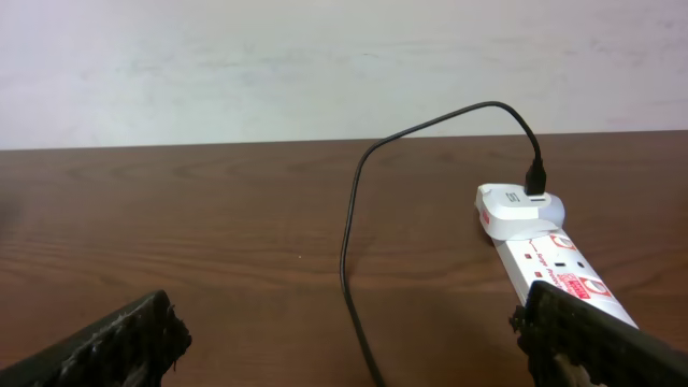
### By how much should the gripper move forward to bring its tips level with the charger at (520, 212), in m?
0.214 metres

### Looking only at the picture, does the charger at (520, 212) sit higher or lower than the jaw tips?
higher

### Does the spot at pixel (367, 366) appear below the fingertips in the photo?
yes

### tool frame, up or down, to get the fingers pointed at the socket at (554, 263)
down

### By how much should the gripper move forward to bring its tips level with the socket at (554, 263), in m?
0.164 metres

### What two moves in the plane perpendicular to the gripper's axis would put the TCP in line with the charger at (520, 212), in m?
right: 0.165 metres, down: 0.080 metres

